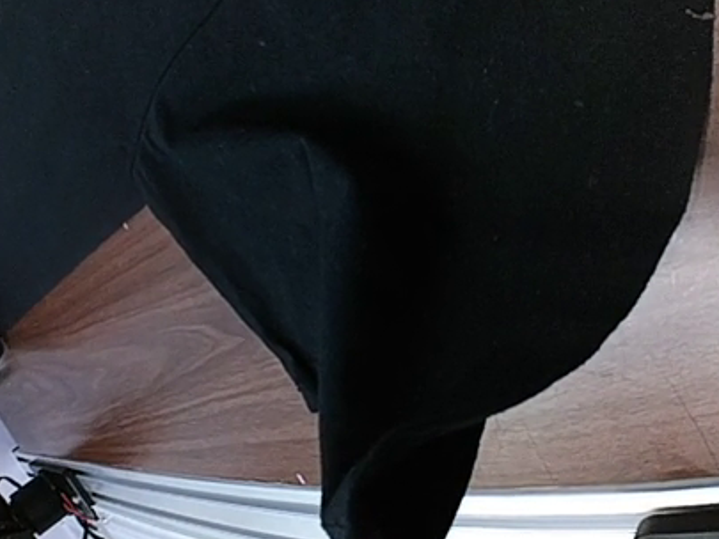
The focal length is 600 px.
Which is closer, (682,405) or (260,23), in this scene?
(682,405)

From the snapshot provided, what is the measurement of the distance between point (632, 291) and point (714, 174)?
0.04 meters

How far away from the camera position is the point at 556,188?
0.15m

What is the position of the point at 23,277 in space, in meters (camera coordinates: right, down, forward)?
(-0.251, 0.006, 0.403)

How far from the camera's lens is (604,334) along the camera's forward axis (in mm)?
158

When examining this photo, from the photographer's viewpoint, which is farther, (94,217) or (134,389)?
(134,389)

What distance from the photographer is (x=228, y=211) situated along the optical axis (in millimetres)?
223

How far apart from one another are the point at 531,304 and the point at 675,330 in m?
0.04

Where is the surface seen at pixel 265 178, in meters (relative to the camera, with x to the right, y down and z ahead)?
(-0.032, -0.031, 0.202)

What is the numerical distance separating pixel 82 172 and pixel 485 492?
0.24 metres

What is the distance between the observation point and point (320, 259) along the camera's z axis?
0.20 metres

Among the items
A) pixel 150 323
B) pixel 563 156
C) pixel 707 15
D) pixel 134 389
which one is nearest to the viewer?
pixel 707 15

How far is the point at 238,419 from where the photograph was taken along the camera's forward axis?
298mm

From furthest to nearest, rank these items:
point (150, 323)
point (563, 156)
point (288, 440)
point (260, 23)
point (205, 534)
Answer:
1. point (205, 534)
2. point (150, 323)
3. point (288, 440)
4. point (260, 23)
5. point (563, 156)

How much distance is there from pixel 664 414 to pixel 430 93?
11.3 cm

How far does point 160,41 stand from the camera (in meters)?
0.21

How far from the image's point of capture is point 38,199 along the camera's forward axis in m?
0.33

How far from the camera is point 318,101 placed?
0.577ft

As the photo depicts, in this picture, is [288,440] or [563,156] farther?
[288,440]

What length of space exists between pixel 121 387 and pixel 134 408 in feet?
0.06

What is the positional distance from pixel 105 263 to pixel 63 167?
0.06 metres

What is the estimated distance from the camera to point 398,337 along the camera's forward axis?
0.18 m

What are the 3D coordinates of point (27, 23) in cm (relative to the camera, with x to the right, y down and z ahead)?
(-16.8, -12.5, 25.6)
